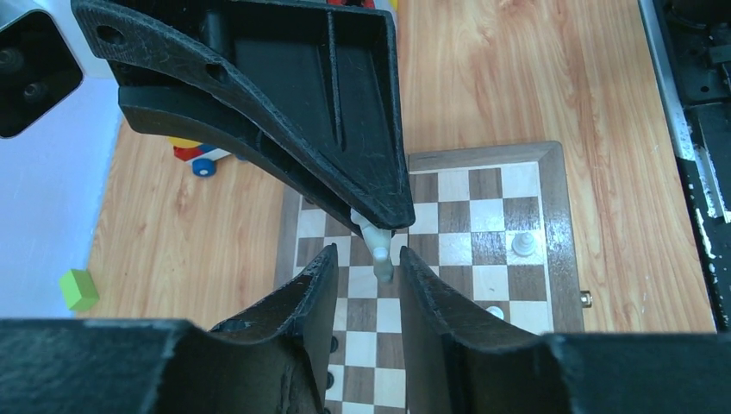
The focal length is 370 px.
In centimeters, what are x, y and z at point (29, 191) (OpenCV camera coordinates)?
(-44.3, -2.5, 47.7)

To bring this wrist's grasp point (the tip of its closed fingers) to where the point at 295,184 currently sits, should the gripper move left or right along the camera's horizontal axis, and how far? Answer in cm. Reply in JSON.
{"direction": "left", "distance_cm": 3.0}

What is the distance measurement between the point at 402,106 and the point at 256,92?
1.084 feet

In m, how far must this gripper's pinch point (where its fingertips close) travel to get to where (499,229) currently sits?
0.219

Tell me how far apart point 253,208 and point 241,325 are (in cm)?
40.1

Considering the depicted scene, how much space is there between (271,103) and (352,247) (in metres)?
0.261

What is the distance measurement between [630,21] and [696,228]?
0.722 ft

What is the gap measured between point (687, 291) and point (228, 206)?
0.473 meters

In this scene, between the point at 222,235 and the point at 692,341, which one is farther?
the point at 222,235

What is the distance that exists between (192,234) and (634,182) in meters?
0.490

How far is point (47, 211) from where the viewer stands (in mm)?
494

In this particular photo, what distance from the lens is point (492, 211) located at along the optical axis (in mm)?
342

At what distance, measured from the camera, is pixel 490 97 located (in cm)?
40.2

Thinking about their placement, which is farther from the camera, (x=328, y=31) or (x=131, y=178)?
(x=131, y=178)

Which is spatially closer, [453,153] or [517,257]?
[517,257]

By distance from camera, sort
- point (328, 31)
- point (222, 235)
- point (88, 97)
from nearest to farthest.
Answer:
1. point (328, 31)
2. point (222, 235)
3. point (88, 97)

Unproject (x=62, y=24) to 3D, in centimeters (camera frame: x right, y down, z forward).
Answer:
(-11.7, -7.0, 13.9)

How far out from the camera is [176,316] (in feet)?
1.461

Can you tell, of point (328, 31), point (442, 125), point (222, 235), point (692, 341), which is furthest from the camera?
point (222, 235)

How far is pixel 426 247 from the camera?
0.351 metres

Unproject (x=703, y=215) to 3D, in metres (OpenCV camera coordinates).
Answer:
(0.280, 0.004, 0.312)

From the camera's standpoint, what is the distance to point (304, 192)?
0.508ft

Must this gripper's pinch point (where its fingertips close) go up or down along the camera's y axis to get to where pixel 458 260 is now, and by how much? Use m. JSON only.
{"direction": "down", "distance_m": 0.027}

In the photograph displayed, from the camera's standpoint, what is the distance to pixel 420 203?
365 millimetres

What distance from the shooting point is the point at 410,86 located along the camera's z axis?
0.437 m

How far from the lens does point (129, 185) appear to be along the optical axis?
1.750 ft

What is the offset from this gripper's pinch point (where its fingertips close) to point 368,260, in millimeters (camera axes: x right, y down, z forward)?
(-2, 31, 215)
